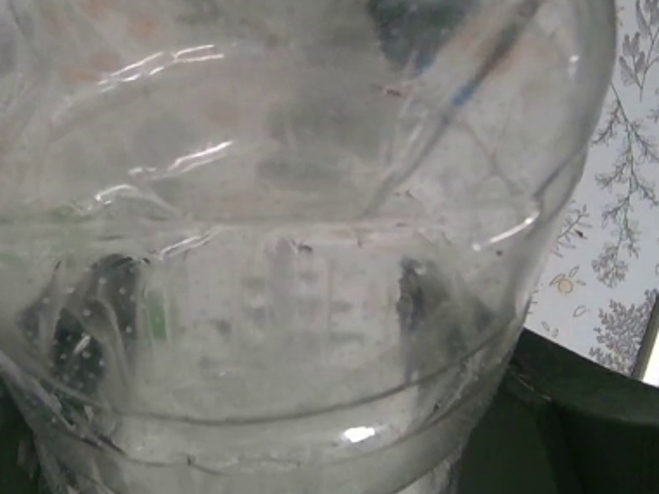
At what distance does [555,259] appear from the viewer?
0.375 metres

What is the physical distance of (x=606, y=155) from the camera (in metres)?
0.394

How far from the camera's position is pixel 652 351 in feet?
1.203

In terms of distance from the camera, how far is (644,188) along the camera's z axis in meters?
0.390

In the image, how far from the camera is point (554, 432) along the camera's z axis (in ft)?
0.239

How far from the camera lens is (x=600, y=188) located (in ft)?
1.276

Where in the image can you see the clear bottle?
[267, 149]

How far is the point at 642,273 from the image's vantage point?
37.7 centimetres

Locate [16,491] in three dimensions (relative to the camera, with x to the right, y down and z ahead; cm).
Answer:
(-3.8, 3.0, 8.2)

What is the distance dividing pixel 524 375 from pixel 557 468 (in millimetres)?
16

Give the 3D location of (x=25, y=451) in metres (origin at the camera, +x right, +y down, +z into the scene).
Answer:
(-0.039, 0.026, 0.086)

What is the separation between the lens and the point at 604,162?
39.3cm
